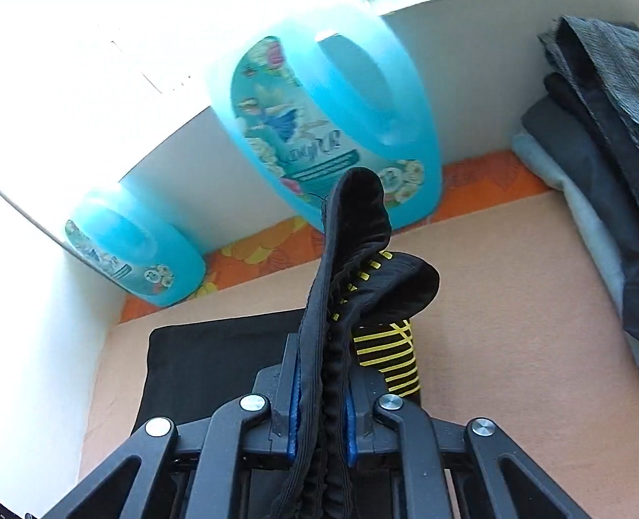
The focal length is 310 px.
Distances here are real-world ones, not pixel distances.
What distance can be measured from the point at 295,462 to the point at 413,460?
30 millimetres

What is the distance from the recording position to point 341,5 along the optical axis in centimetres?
14.6

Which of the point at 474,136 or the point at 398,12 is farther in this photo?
the point at 474,136

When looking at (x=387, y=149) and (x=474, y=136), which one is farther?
(x=474, y=136)

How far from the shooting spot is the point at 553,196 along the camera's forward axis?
0.216 metres

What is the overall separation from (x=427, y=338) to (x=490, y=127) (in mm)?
218

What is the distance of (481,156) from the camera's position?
28.5 cm

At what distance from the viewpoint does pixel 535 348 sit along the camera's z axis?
16.5cm

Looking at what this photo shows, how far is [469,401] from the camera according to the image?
6.73 inches

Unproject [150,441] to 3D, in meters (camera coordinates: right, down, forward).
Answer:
(-0.043, 0.046, 0.059)

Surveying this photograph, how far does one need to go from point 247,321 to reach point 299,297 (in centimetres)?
6.3

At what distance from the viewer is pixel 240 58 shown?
167 mm

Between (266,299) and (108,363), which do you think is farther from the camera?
(108,363)

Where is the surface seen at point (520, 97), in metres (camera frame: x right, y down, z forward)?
(0.196, -0.158, 0.219)

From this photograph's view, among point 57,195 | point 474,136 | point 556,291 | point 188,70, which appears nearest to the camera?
point 556,291

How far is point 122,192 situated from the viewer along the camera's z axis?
32.5 centimetres

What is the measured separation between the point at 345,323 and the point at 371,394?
2.7cm

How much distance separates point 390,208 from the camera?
0.269 meters

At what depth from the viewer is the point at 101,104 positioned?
64.8 cm

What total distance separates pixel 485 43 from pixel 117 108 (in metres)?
0.961

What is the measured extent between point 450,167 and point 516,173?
0.075 m

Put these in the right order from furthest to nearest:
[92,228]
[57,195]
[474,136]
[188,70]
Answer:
[188,70], [57,195], [92,228], [474,136]

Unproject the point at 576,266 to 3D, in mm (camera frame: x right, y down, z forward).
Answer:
(199, 4, 174)
